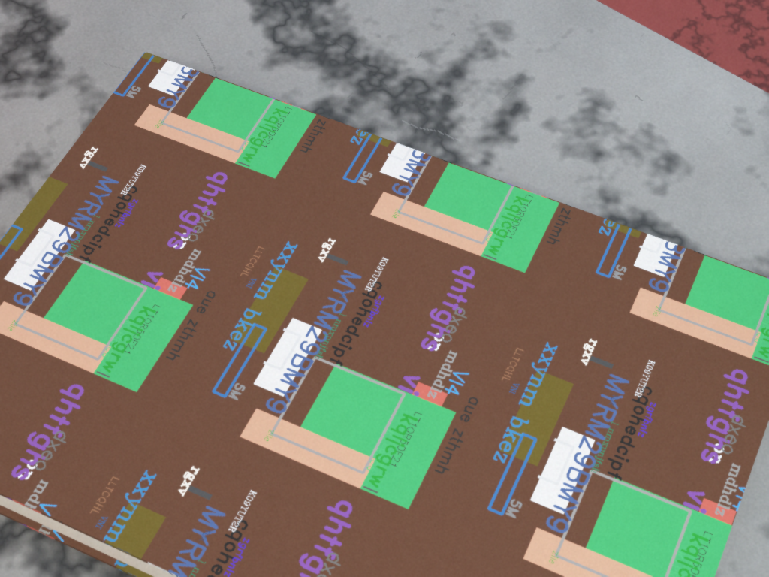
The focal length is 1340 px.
Give me the range from the camera to the point at (435, 173). (in mm)
314
I'm trying to figure out if the point at (119, 16) or the point at (596, 498) is closer to the camera. Which?
point at (596, 498)
closer to camera: the point at (7, 181) or the point at (693, 504)?
point at (693, 504)
how far the point at (693, 504) from the point at (96, 437)
(in mm)
122
